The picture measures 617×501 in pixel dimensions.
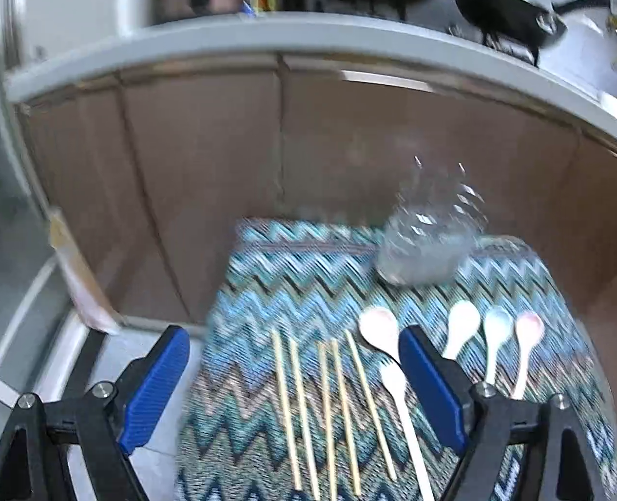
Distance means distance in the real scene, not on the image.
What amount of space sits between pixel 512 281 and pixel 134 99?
70.9 centimetres

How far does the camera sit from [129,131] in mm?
405

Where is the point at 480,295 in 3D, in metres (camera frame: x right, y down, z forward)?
(0.277, 0.073, 0.423)

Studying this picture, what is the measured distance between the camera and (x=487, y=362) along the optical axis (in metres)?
0.333

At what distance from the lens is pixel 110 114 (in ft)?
1.245

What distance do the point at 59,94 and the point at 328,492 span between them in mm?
701

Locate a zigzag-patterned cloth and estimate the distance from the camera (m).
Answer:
(260, 287), 0.414 m

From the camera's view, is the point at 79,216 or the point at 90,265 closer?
the point at 79,216

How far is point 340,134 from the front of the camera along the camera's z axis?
0.421 meters

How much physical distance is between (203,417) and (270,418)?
0.234ft

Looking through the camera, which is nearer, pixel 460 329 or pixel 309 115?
pixel 460 329

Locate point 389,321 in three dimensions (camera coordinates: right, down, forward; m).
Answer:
(0.104, 0.091, 0.367)

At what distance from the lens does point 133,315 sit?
77.4 centimetres

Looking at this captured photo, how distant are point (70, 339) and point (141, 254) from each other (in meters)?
0.564

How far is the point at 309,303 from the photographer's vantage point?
1.319 ft

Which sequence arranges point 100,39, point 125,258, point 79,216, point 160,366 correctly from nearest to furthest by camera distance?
point 160,366 < point 100,39 < point 79,216 < point 125,258

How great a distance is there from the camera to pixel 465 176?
0.457m

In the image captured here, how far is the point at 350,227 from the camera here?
53.3cm
